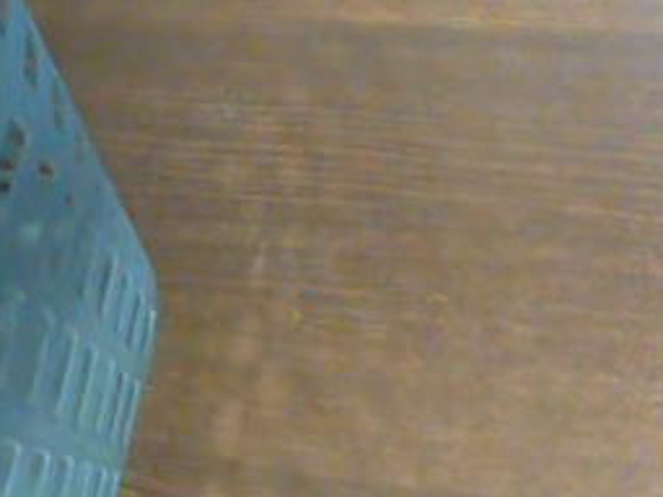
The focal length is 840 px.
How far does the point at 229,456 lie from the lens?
1.253 feet

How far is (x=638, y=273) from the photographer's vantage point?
15.42 inches

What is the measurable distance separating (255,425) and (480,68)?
0.699ft

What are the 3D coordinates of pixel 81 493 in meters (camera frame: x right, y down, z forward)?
(-0.094, 0.091, 0.312)

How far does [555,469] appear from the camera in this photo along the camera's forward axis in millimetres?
366

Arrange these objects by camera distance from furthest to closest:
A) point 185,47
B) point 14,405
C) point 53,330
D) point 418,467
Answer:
point 185,47 → point 418,467 → point 53,330 → point 14,405

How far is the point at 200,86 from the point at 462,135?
0.143 meters

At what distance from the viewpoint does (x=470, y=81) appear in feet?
1.428

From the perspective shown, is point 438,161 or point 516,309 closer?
point 516,309

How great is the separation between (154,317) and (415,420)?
13.1cm

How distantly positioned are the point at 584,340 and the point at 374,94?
16.1cm

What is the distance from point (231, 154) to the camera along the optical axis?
17.14 inches

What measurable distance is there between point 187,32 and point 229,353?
0.612 feet

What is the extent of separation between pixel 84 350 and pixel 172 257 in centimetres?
14.0

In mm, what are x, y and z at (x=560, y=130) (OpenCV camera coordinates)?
(112, -58, 420)

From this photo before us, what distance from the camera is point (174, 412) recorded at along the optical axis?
0.391m

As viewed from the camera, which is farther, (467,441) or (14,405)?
(467,441)

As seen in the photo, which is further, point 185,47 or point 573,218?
point 185,47

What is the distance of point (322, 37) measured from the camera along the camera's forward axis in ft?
1.490

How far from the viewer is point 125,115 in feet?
1.480

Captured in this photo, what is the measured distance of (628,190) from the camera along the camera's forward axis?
15.96 inches

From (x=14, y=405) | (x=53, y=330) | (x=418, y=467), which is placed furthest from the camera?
(x=418, y=467)

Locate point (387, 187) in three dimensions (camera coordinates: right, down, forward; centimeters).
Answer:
(2.7, -3.0, 41.9)
